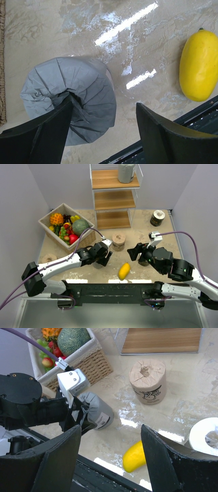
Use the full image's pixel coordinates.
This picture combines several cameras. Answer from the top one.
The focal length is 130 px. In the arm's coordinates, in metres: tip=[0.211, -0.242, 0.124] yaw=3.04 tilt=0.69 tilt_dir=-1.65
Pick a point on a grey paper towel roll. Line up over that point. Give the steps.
Grey paper towel roll: pixel (73, 98)
Where the gripper would land: (103, 104)
Offset right in the picture ≈ -0.035 m
Offset up in the picture ≈ 0.007 m
Picture right, in the arm's axes = (cos(yaw), sin(yaw)) = (cos(3.04), sin(3.04)) = (-0.995, 0.101)
Picture up, in the arm's axes = (-sin(yaw), cos(yaw)) = (-0.101, -0.995)
Move = offset right × picture right + offset up × picture up = -0.035 × (-0.995, 0.101) + 0.007 × (-0.101, -0.995) = (0.034, -0.011) m
New position = tip + move = (0.211, -0.242) + (0.034, -0.011) = (0.245, -0.253) m
Distance to move = √(0.034² + (-0.011)²) = 0.036 m
Already lined up (within 0.02 m)? 0.036 ≥ 0.02, so no
